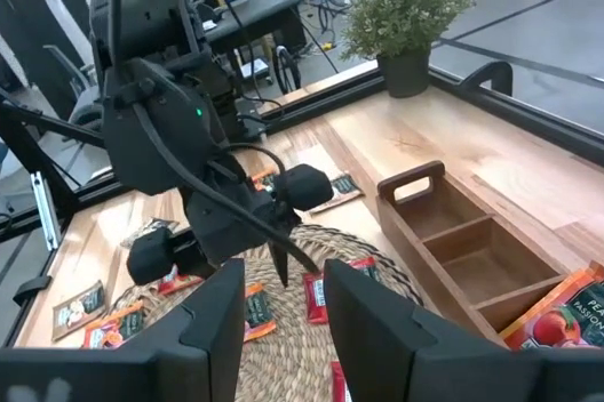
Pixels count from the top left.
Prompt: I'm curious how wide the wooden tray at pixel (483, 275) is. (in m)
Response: 0.089 m

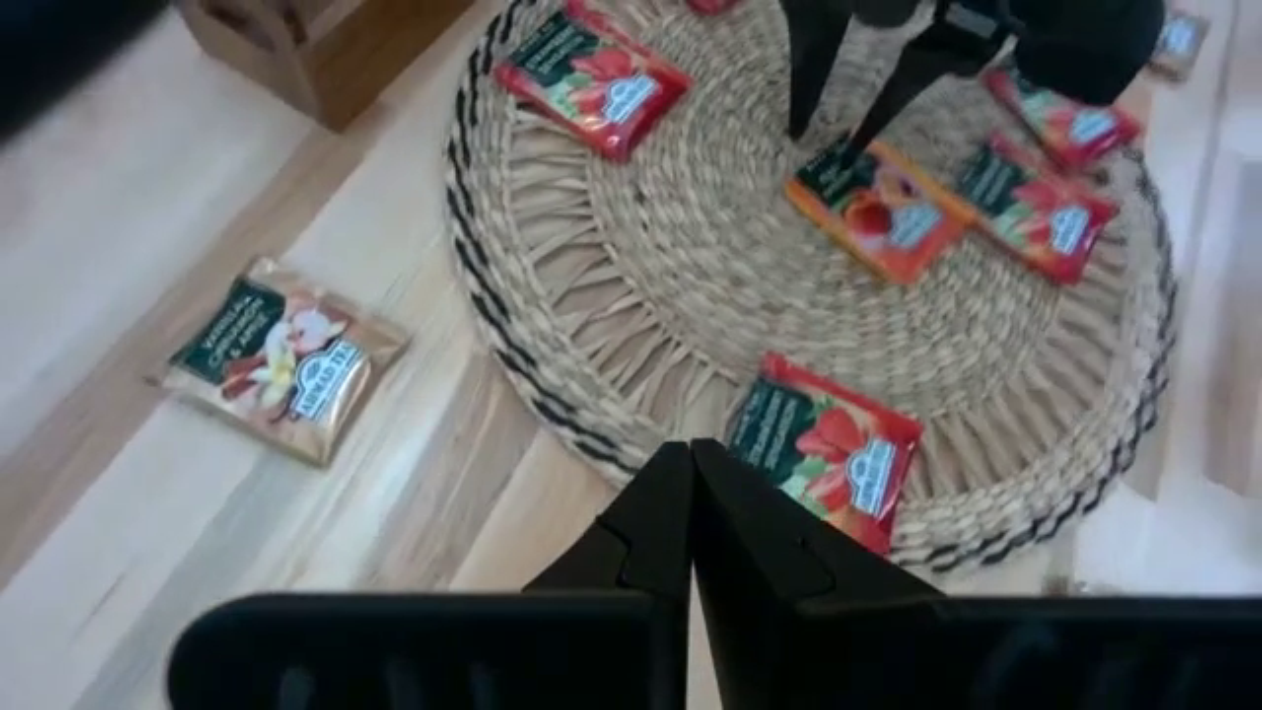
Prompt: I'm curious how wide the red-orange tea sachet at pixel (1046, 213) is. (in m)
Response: 0.073 m

